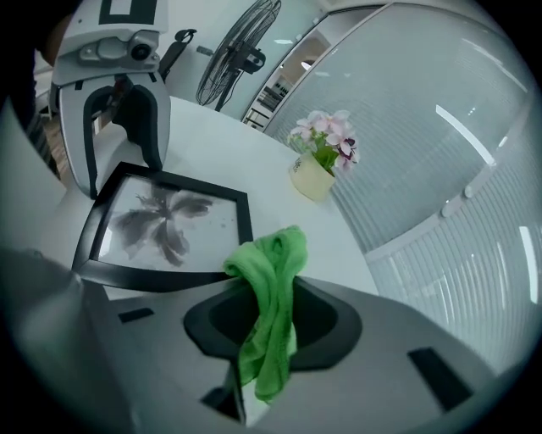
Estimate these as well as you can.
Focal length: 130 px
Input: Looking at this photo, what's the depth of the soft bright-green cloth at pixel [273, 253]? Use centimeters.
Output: 10.4 cm.
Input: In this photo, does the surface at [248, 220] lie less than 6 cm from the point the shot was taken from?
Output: No.
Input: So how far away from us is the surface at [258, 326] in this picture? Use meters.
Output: 0.082 m.
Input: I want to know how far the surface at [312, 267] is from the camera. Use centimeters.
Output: 17.7 cm.
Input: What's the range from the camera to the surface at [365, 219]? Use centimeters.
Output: 37.5 cm.
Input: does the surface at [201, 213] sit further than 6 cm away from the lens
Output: Yes.
